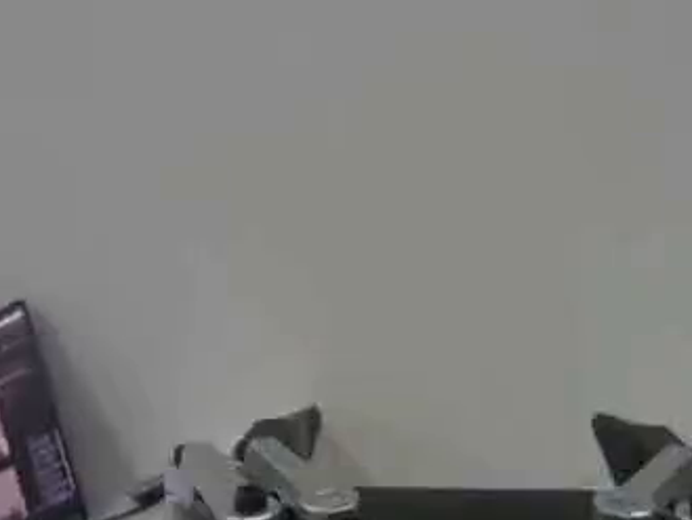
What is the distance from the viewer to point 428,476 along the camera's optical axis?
2.449 ft

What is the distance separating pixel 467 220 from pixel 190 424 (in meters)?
0.39

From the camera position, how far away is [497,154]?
667 mm

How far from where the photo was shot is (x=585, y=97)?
0.64 m

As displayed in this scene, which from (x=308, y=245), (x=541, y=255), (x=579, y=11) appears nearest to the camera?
(x=579, y=11)

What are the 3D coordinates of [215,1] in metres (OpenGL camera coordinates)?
(-0.129, 0.261, -0.712)

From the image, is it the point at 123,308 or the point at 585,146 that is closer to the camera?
the point at 585,146

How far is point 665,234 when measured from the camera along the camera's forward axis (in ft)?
2.10

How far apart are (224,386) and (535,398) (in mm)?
339

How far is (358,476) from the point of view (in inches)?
30.16

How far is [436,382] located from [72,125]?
47.6 cm

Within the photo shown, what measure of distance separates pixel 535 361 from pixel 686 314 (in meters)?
0.16

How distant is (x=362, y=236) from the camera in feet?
2.35

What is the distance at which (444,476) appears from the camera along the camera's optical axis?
29.20 inches

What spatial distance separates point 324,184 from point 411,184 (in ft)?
0.29

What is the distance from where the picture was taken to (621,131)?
0.63 meters

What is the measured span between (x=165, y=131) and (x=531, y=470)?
52.5cm

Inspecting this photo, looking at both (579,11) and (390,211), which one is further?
(390,211)

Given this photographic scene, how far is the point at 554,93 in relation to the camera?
643 mm

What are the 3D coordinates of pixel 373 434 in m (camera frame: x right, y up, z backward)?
(0.031, -0.188, -0.753)

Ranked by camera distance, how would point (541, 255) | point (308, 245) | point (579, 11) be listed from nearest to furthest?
1. point (579, 11)
2. point (541, 255)
3. point (308, 245)

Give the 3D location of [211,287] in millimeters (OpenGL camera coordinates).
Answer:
(-142, -29, -769)

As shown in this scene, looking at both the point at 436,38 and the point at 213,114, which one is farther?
the point at 213,114
